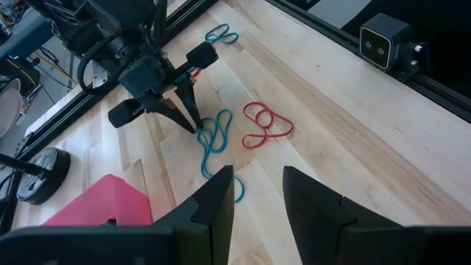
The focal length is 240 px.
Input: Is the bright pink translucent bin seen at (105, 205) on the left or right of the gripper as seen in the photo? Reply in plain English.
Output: Horizontally, the bright pink translucent bin is offset from the gripper to the left.
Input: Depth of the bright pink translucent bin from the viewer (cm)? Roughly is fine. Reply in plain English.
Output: Seen from the camera, the bright pink translucent bin lies at a depth of 36 centimetres.
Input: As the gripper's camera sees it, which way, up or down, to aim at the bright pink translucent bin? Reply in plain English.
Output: As shown by the wrist cam, the gripper reaches the bright pink translucent bin in aim by moving down.
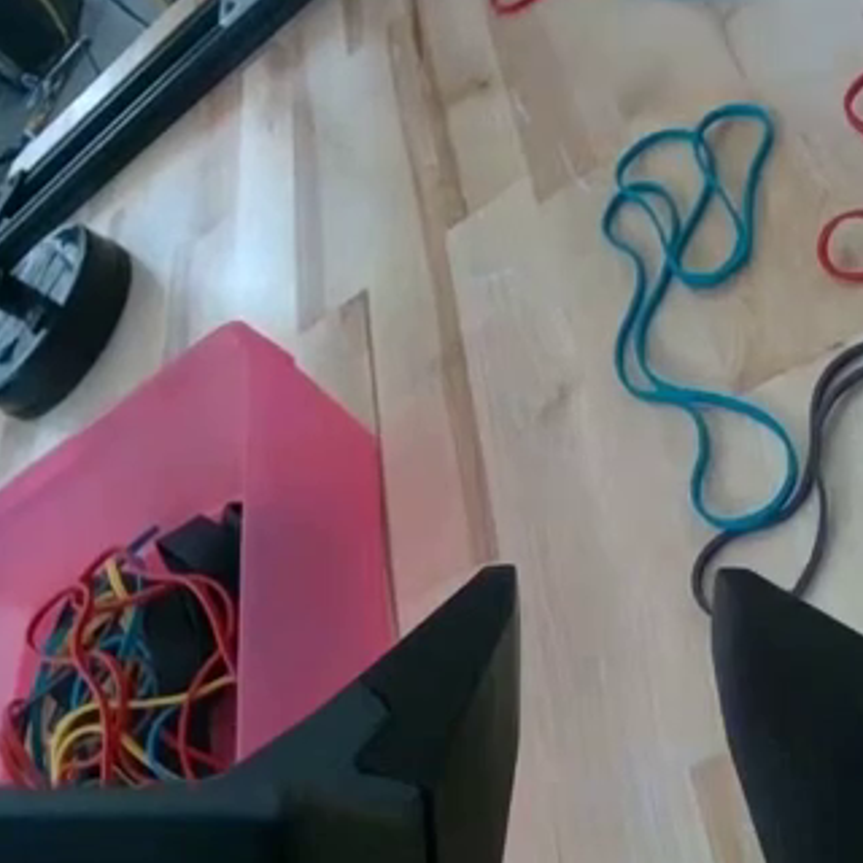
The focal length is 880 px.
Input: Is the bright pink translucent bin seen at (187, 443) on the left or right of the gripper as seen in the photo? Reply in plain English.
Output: Horizontally, the bright pink translucent bin is offset from the gripper to the left.
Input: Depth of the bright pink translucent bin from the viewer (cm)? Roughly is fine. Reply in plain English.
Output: Seen from the camera, the bright pink translucent bin lies at a depth of 34 centimetres.
